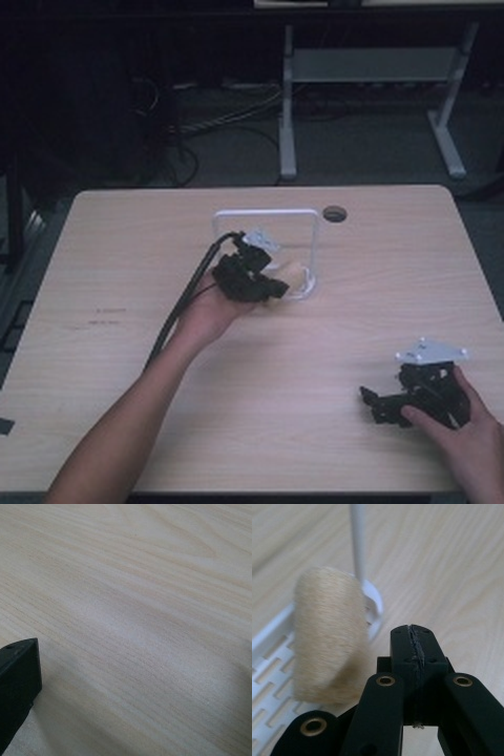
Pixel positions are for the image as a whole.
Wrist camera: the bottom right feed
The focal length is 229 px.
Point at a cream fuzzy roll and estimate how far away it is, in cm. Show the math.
Position in the image: (329, 640)
Endpoints: (332, 568), (332, 703)
Size in the image = 703 - 568 = 135 px
True size: about 8.1 cm
Depth = focal length * true size / size in the image = 229 * 8.1 / 135 = 13.7 cm
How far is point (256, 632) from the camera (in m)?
0.18
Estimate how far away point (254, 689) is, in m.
0.16
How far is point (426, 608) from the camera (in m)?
0.20
